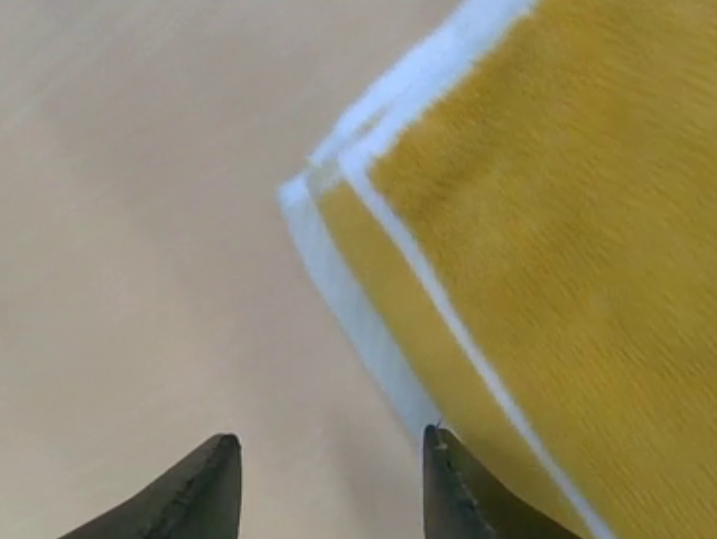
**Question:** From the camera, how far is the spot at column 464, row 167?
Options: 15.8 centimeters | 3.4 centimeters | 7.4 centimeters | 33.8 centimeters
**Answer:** 15.8 centimeters

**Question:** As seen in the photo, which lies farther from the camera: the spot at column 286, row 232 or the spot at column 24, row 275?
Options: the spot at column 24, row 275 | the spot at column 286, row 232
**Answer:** the spot at column 24, row 275

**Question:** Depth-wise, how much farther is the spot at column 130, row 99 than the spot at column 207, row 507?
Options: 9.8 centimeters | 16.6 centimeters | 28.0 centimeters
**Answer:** 9.8 centimeters

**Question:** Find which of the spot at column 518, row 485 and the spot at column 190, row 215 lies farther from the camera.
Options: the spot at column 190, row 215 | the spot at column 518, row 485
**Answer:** the spot at column 190, row 215

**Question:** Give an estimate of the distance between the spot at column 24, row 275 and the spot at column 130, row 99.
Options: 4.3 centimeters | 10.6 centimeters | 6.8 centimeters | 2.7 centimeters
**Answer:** 6.8 centimeters

